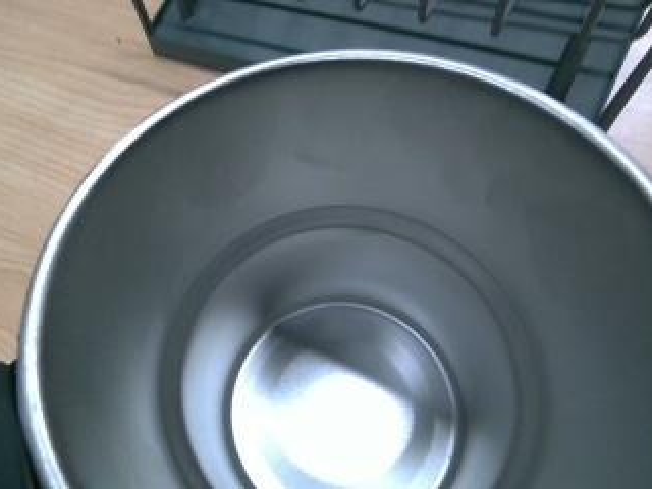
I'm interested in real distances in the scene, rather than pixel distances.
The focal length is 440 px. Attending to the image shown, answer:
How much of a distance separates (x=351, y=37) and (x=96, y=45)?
165 mm

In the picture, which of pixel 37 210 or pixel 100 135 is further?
pixel 100 135

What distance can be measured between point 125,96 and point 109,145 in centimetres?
3.7

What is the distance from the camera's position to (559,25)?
7.45 inches

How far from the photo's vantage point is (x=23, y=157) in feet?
0.704

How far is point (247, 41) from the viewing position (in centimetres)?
22.3

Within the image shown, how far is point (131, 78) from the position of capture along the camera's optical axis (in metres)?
0.243

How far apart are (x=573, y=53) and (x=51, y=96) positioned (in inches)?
10.12

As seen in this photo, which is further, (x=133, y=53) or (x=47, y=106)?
(x=133, y=53)

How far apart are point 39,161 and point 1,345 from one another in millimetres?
98

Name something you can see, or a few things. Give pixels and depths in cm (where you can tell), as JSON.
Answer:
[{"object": "cup", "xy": [367, 306]}, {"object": "basket", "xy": [426, 31], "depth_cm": 20.4}]

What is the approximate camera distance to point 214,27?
230 mm

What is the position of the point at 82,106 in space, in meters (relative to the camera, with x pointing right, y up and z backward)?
(-0.134, 0.076, -0.232)

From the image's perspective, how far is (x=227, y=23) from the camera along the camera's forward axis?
22.9 centimetres

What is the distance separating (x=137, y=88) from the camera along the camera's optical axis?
23.7 cm

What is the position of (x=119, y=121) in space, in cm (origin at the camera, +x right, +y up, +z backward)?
(-10.9, 6.5, -22.4)

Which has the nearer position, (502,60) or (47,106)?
(502,60)

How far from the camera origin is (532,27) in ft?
0.632
